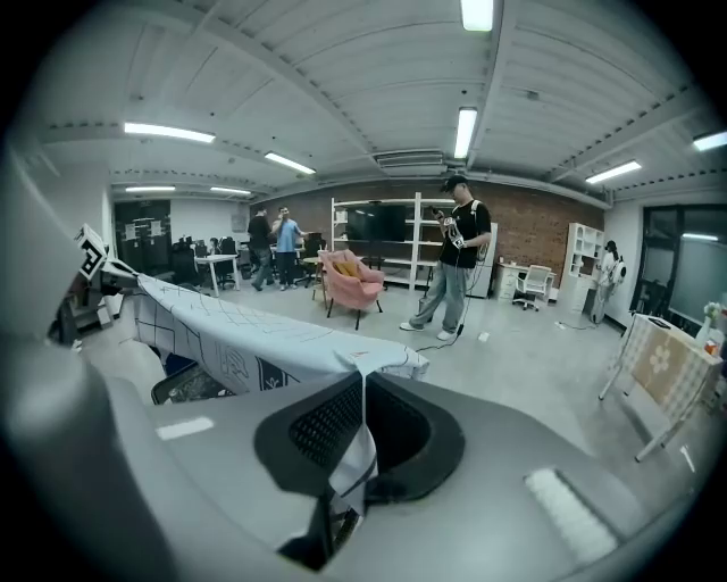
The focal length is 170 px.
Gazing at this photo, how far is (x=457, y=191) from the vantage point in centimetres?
132.8

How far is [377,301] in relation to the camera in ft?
7.655

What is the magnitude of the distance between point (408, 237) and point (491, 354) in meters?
2.626

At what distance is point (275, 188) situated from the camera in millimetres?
4737

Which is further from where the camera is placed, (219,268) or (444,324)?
(219,268)

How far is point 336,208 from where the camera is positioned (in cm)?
400.0

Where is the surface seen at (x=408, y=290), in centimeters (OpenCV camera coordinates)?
(84.1, 5.8, 349.2)

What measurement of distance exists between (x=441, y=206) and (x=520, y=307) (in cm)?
252.4

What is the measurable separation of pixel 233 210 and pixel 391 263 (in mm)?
5709

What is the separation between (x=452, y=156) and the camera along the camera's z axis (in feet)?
8.746

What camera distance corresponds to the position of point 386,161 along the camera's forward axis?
2.942 meters

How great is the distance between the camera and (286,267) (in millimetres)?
3357

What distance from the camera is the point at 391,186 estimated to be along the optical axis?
3.696m

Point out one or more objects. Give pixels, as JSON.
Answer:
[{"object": "tablecloth", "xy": [244, 327]}]

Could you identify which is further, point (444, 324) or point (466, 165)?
point (466, 165)

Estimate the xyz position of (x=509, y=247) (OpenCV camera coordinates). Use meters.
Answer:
(3.022, -0.862, 2.998)

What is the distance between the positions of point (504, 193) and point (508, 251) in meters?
1.237

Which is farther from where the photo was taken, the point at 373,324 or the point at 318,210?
the point at 318,210
